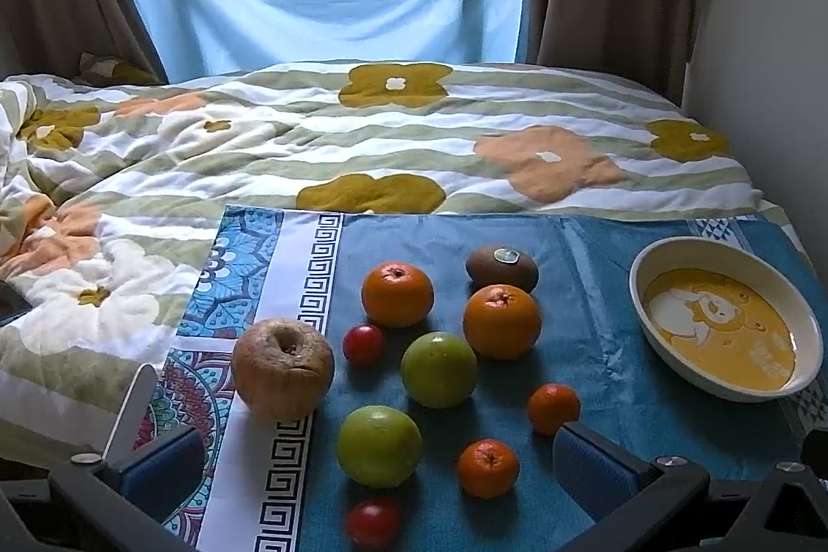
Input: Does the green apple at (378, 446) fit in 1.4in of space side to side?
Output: No.
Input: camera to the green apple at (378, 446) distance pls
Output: 12.8in.
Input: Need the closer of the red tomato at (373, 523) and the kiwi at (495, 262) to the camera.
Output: The red tomato.
